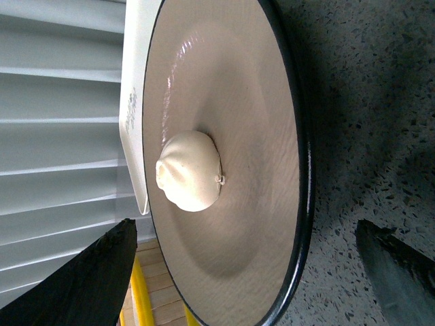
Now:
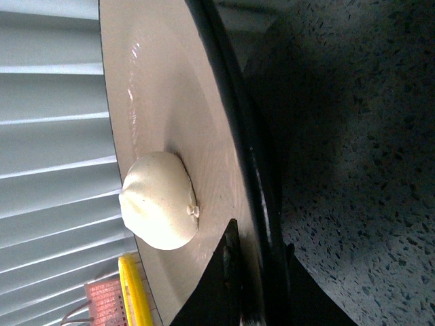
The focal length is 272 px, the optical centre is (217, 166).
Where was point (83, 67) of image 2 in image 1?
[91, 73]
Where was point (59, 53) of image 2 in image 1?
[70, 59]
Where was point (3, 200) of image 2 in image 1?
[2, 199]
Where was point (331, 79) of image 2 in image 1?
[311, 72]
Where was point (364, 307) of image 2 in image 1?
[335, 246]
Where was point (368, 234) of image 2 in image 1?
[337, 186]
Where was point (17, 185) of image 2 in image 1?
[17, 184]
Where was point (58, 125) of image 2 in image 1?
[62, 128]
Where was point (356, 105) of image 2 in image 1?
[329, 90]
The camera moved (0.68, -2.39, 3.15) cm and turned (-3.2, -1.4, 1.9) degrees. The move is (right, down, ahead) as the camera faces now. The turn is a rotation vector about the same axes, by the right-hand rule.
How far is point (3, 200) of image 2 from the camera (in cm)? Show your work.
Same point in image 1: (2, 199)
Lens distortion: small
With the camera's turn undone = (2, 199) rotated by (3.2, 1.4, -1.9) degrees = (15, 190)
Shift in x = 15 - 3 = 12 px
Pixels from centre = 15 - 217 = -202 px
Depth = (focal length × move right - pixels from centre × move ahead) / shift = (272 × 0.68 - (-202) × 3.15) / 12 = (184.96 - (-636.3)) / 12 = 821.26 / 12 = 68.4 cm
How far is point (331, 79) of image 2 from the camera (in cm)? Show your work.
Same point in image 1: (311, 72)
Lens distortion: small
With the camera's turn undone = (311, 72) rotated by (3.2, 1.4, -1.9) degrees = (317, 50)
Shift in y = 50 - 79 = -29 px
Pixels from centre = 50 - 166 = -116 px
Depth = (focal length × move down - pixels from centre × move ahead) / shift = (272 × (-2.39) - (-116) × 3.15) / (-29) = (-650.08 - (-365.4)) / (-29) = -284.68 / (-29) = 9.8 cm
